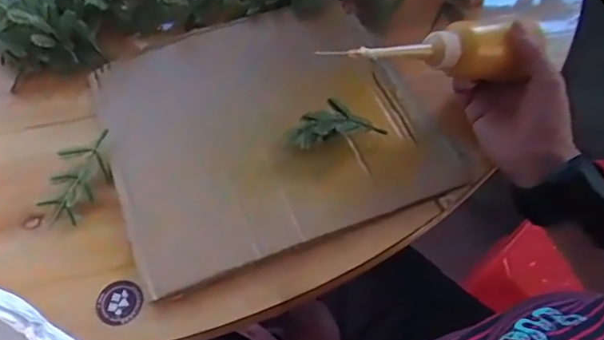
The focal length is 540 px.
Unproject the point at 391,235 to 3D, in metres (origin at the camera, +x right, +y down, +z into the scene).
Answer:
(0.073, 0.053, 0.443)

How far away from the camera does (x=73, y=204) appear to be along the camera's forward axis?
17.36 inches

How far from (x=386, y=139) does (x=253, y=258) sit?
6.23 inches

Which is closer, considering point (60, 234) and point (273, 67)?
point (60, 234)

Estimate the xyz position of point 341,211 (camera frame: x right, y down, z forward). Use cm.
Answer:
(3.2, 3.3, 43.9)

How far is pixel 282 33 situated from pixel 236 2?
0.059 m

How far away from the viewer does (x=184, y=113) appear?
0.490m

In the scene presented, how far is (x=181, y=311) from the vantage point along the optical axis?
404mm

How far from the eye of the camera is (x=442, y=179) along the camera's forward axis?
0.464 m

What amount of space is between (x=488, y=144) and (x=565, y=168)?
3.25 inches

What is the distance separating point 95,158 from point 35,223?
0.233ft

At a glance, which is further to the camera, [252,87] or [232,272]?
[252,87]

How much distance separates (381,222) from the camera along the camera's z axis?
443 mm

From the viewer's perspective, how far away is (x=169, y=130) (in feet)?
1.553

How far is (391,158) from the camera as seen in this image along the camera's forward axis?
0.475 metres

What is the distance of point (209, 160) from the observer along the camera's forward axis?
46.3cm

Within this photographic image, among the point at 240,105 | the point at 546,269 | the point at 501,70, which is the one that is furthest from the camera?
the point at 546,269

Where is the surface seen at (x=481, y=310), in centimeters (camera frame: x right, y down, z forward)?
(21.5, 16.9, 65.4)

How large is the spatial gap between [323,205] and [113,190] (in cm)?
17.7

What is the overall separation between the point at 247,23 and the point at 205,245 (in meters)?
0.246

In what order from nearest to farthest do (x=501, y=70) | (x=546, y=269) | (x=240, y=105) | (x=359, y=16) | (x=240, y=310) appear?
(x=240, y=310) → (x=501, y=70) → (x=240, y=105) → (x=359, y=16) → (x=546, y=269)

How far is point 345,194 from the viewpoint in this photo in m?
0.449

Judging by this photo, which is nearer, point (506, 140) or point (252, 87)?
point (506, 140)
